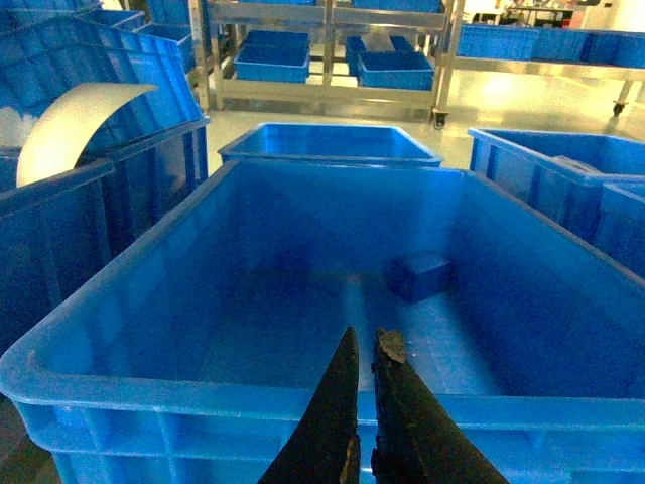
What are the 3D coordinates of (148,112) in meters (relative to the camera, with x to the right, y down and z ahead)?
(-0.289, -0.221, 0.642)

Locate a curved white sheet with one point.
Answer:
[71,125]

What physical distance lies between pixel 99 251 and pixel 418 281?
392 mm

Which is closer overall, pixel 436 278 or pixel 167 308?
pixel 167 308

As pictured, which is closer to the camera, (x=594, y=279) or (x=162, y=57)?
(x=594, y=279)

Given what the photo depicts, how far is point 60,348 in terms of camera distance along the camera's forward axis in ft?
0.554

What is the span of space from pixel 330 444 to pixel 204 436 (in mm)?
106

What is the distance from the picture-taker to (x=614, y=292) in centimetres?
25.9

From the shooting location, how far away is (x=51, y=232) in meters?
0.399

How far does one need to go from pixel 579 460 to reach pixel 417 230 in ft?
1.382

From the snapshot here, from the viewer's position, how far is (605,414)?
0.144 metres

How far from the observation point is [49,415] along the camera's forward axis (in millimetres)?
154

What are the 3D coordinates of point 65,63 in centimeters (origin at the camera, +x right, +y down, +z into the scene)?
(-33.8, -24.0, 51.3)

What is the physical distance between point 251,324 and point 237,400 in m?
0.334

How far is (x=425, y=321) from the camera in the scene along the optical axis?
0.479 m

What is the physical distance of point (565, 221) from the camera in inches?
22.10

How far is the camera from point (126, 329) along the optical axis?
0.227 meters

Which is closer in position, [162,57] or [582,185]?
[582,185]
